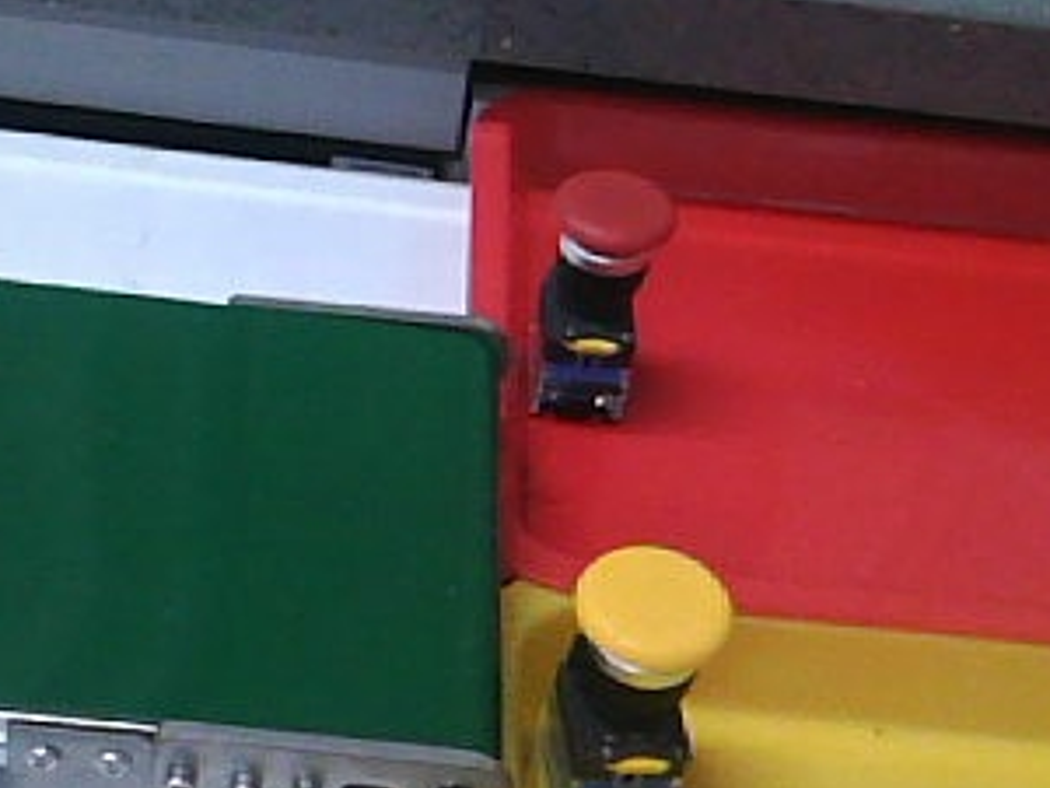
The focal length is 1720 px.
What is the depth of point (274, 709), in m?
0.388
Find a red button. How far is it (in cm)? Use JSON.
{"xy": [614, 215], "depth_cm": 51.8}
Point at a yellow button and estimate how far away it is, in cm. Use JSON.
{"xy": [652, 604], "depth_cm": 40.9}
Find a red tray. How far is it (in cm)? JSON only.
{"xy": [971, 383], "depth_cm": 59.2}
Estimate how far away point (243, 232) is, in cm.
62.7
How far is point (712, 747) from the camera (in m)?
0.475
